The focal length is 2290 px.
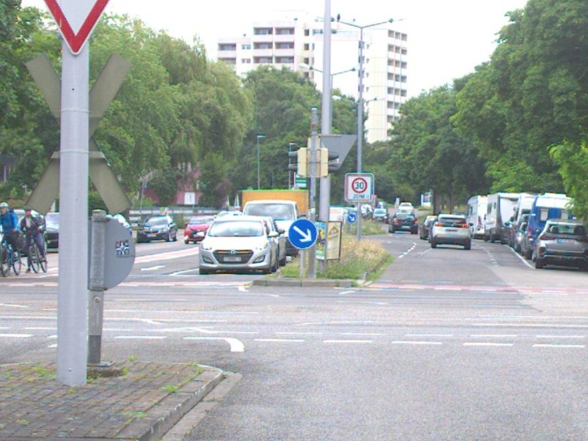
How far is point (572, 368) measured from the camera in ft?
64.3

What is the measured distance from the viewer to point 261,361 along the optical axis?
20.3 meters

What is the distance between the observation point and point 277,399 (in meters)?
17.2

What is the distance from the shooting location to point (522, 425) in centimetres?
1552
